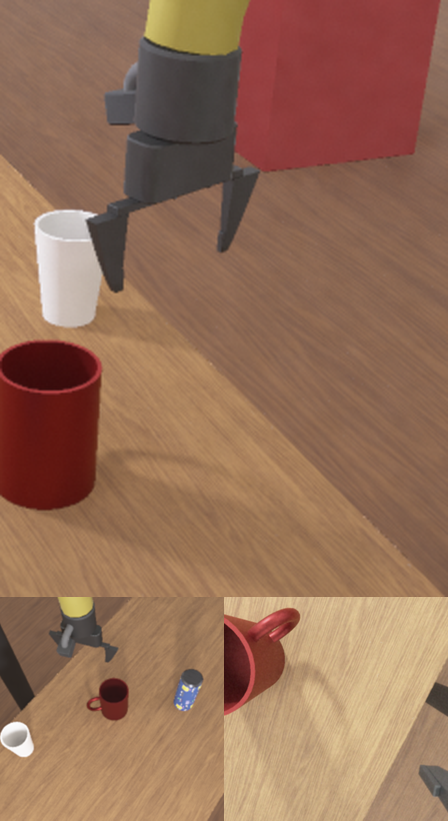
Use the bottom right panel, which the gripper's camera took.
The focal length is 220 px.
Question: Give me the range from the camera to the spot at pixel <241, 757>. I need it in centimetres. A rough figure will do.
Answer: 28 cm from the camera.

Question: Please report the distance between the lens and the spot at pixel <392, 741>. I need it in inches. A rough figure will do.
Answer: I'd estimate 11 in.

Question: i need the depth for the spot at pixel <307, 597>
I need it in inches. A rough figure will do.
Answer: Somewhere near 9 in.

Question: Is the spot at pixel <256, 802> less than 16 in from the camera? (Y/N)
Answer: Y

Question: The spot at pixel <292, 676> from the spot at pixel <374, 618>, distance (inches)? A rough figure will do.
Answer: 4 in or so.

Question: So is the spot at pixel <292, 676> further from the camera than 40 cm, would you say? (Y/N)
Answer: N

